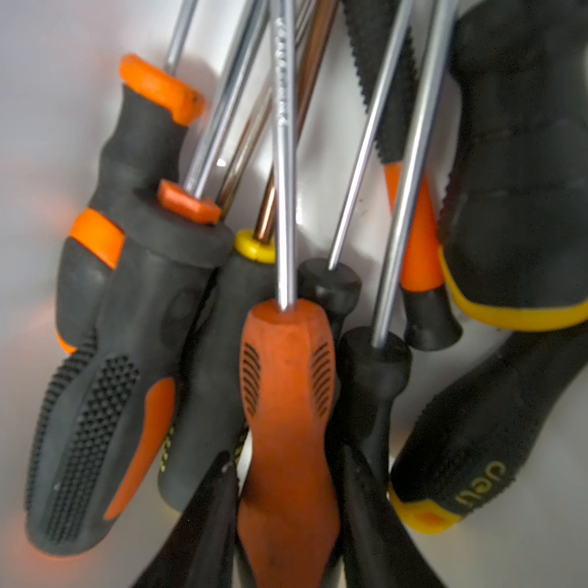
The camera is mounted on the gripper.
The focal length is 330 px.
**How far is the flat-blade screwdriver at (287, 515) from my fingertips? (Unit: millimetres) Roughly is fine. Leave out the unit.**
25

